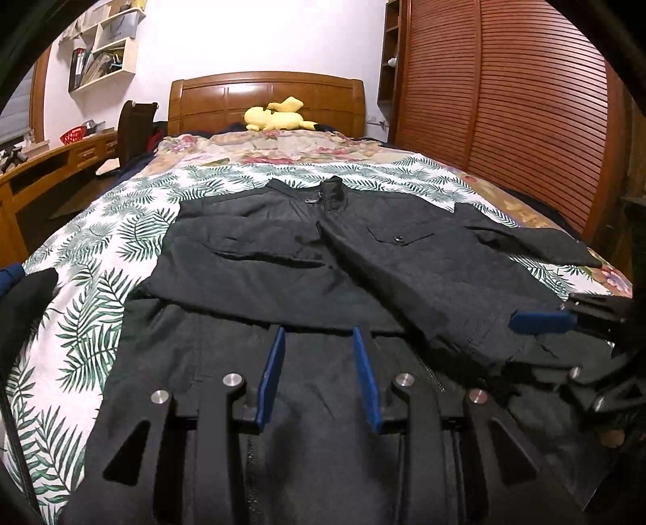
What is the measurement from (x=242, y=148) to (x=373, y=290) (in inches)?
47.76

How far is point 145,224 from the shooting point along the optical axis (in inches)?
13.74

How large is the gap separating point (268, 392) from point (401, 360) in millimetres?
137

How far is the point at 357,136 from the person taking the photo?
1730mm

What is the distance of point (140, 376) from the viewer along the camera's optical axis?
135 mm

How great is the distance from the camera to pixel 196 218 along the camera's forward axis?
1.103ft

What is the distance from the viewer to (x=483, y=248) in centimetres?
33.9

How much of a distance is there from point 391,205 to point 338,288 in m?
0.29

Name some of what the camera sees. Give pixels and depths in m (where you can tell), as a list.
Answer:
- wooden headboard (266, 89): 1.388 m
- chair (135, 125): 0.817 m
- yellow plush toy (278, 117): 1.365 m
- palm-leaf bedsheet (101, 250)
- black jacket (403, 263)

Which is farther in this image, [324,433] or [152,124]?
[152,124]

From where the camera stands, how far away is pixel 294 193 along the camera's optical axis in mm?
480

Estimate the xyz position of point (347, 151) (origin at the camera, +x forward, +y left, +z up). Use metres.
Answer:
(1.164, -0.136, 0.601)

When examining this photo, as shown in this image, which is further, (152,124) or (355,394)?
(152,124)

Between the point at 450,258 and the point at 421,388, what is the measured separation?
11.72 inches

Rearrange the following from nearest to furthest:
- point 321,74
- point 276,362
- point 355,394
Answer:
point 276,362 → point 355,394 → point 321,74

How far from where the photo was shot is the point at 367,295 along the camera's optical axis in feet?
0.79

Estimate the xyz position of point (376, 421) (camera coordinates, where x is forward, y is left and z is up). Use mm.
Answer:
(64, -17, -46)

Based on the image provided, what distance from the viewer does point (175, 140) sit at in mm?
1144
